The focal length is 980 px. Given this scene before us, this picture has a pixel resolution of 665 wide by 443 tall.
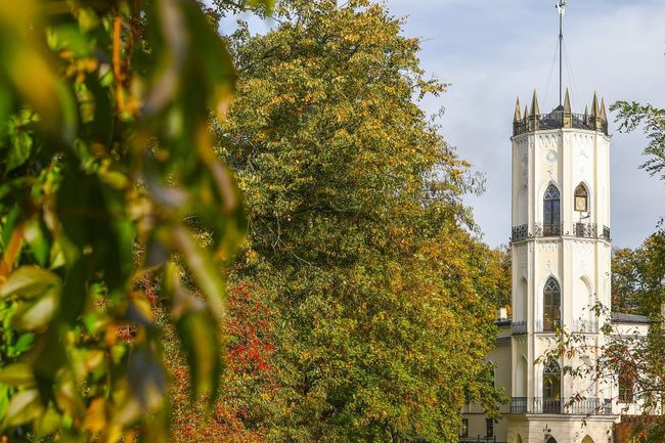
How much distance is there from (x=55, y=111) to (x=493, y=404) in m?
34.2

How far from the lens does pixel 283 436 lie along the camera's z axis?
16.8 m

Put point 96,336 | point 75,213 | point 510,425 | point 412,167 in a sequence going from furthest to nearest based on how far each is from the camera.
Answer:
point 510,425 → point 412,167 → point 96,336 → point 75,213

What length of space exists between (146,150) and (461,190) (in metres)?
21.9

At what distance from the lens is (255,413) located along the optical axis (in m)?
16.3

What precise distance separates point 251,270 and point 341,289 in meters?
1.70

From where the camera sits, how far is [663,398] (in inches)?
607

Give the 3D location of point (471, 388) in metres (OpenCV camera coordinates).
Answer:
(3.66, 4.40, 25.70)

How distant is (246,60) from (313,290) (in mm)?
4672

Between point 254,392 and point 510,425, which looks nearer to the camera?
point 254,392

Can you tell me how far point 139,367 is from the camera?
2.59 ft

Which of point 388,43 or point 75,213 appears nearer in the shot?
point 75,213

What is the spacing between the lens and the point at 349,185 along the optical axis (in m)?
18.0

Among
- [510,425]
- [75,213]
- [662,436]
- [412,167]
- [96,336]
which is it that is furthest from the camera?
[510,425]

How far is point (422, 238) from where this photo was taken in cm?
1933

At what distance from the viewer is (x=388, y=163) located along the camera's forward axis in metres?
17.7

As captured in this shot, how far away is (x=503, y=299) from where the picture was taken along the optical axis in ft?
161

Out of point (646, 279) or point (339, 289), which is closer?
point (339, 289)

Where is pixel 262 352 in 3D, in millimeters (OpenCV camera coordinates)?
(-1154, 2158, 16095)

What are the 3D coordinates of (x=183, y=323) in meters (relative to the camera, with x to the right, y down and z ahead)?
(-0.12, 0.08, 0.79)

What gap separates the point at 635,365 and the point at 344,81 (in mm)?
7205

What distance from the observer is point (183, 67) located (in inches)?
22.9

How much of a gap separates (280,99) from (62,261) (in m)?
16.4
